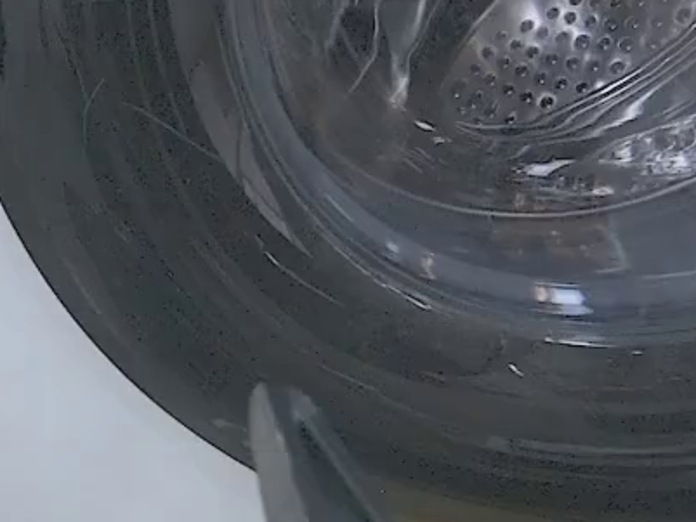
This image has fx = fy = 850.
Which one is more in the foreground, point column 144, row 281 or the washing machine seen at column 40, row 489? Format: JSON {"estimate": "point column 144, row 281"}
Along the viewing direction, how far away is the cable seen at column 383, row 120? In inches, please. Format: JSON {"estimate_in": null}
